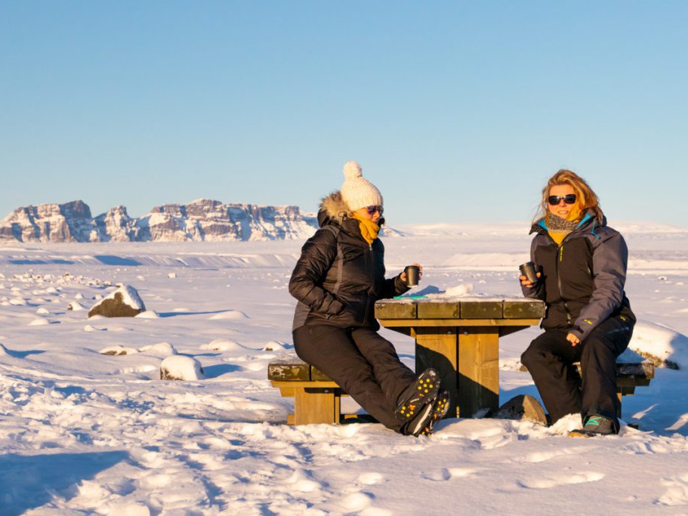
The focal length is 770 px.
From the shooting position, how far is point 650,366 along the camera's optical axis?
14.4ft

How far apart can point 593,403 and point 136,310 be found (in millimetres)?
9592

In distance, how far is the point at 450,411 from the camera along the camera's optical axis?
4737 millimetres

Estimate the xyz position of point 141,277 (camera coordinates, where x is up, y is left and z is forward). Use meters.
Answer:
(-0.87, 8.99, 34.32)

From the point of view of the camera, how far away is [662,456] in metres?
3.40

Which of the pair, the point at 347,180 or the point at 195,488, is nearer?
the point at 195,488

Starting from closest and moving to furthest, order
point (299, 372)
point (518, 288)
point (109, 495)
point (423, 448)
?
point (109, 495) < point (423, 448) < point (299, 372) < point (518, 288)

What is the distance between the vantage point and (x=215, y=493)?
3.21 meters

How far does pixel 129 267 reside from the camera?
5267cm

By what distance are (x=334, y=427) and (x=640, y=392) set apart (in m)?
2.87

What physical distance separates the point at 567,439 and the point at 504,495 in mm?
985

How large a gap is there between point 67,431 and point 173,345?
14.2 ft

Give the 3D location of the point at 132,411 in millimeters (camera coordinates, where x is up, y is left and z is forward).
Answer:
(-996, 1373, 5022)

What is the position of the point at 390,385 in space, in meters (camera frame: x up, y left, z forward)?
(-0.71, -0.26, 4.29)

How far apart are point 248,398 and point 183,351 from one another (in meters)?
2.87

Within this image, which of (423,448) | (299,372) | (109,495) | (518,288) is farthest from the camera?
(518,288)

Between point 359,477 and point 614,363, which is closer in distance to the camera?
point 359,477

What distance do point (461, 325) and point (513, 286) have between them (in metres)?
21.0

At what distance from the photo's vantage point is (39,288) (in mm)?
20188

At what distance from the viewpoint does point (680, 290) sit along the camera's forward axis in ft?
69.8

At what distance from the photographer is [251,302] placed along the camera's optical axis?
17595 millimetres

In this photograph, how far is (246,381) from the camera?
6.46 metres
